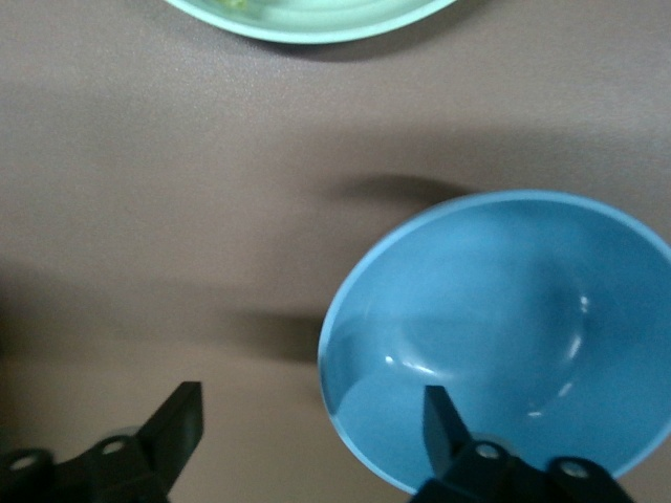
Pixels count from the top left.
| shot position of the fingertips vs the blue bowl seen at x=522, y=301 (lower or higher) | Lower. |
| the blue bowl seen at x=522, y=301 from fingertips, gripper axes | Right: 9.5 cm, up: 3.9 cm, forward: 2.6 cm. |
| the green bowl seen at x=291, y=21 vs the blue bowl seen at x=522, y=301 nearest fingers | The blue bowl. |
